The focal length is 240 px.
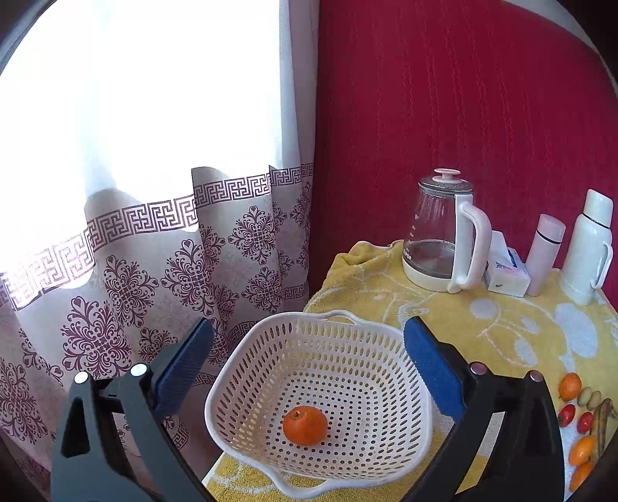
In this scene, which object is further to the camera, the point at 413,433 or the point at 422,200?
the point at 422,200

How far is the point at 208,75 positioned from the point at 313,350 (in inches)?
22.11

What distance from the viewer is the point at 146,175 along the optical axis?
29.5 cm

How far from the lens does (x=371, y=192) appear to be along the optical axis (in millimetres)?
828

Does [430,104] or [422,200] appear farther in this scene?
[430,104]

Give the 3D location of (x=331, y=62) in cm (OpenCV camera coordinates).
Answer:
(10.4, -80.2, 76.1)

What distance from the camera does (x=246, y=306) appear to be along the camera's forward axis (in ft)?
2.071

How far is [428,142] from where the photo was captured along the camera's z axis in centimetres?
69.1

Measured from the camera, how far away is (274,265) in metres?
0.620

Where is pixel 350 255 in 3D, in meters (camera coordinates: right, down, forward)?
(0.090, 0.004, 0.480)

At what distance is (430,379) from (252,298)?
58.7 centimetres

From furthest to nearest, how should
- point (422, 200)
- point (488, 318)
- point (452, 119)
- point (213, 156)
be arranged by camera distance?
point (452, 119) → point (213, 156) → point (422, 200) → point (488, 318)

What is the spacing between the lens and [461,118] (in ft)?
2.006

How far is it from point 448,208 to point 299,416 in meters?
0.352

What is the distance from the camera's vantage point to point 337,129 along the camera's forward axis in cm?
82.7

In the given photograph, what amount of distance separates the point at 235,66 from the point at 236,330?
70.9cm

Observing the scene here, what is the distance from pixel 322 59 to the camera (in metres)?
0.770

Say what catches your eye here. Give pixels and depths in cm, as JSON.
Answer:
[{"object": "white perforated basket", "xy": [251, 371], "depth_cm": 20.0}, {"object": "patterned curtain", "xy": [135, 278], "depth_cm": 34.5}]
